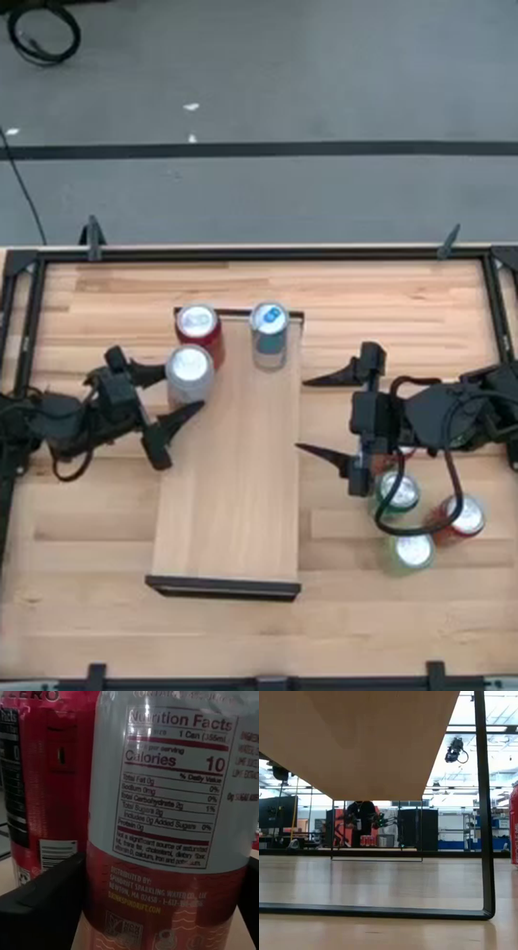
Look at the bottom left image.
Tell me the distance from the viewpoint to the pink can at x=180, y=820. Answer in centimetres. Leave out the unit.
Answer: 6.9
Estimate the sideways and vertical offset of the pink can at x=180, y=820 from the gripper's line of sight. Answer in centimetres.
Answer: right 0.2 and up 3.2
